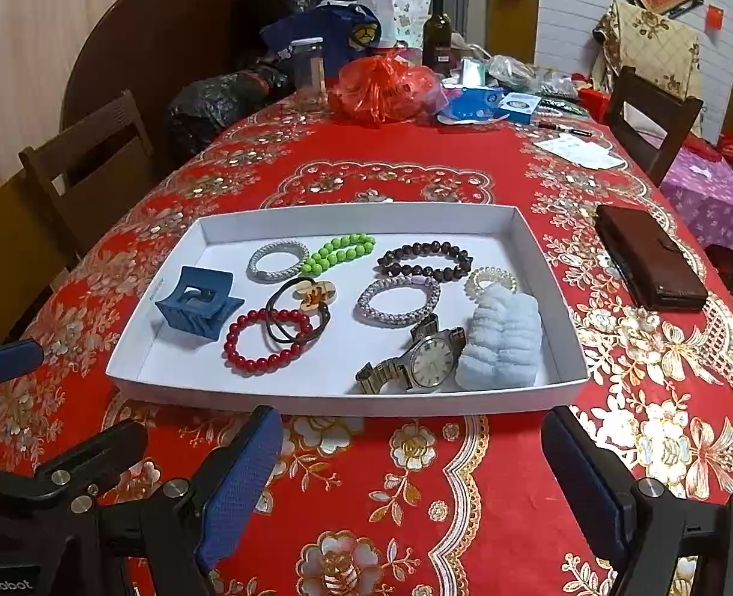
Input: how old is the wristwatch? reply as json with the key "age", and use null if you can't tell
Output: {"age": null}
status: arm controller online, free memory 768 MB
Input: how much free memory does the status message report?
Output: it reports 768 MB of free memory.
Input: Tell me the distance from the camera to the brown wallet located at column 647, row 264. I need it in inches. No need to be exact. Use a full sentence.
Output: From where the picture was taken, the brown wallet located at column 647, row 264 is about 11in away.
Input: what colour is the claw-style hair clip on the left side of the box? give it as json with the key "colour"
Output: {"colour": "blue"}
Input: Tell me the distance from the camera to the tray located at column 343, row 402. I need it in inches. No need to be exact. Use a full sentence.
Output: The distance from the camera to the tray located at column 343, row 402 is 8in.
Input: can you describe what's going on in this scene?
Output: a long table with a floral cloth has a shallow open box on it, holding bracelets, hair accessories and a watch. there's a wallet off to the right, and bags, a jar and a bottle are cluttered at the far end. robot gripper parts show at the bottom of the view.
